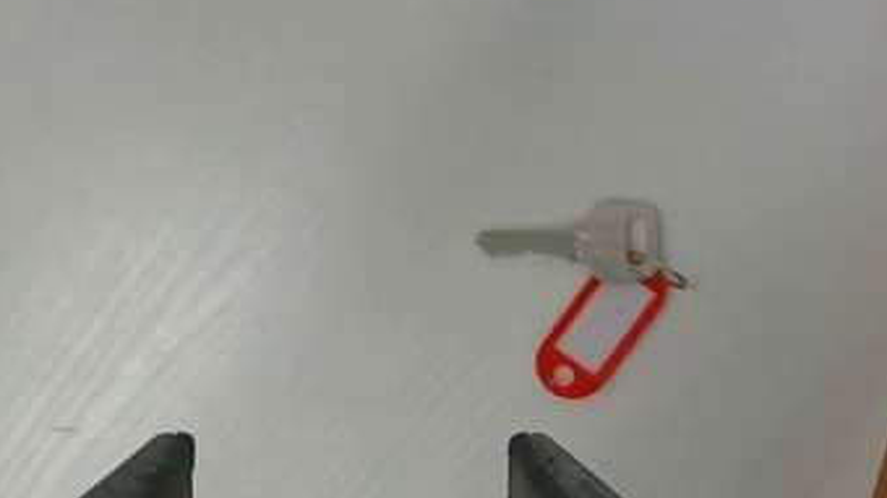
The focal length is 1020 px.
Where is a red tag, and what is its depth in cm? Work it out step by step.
Position in the image: (593, 335)
Edges: (551, 391), (633, 284)
Apparent size = √((633 - 551)² + (391 - 284)²) = 135 px
Physical size ≈ 4.1 cm
Depth = focal length × physical size / apparent size = 1020 × 4.1 / 135 = 31.0 cm
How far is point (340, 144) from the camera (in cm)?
31.9
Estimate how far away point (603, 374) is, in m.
0.307
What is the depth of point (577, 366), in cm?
30.8
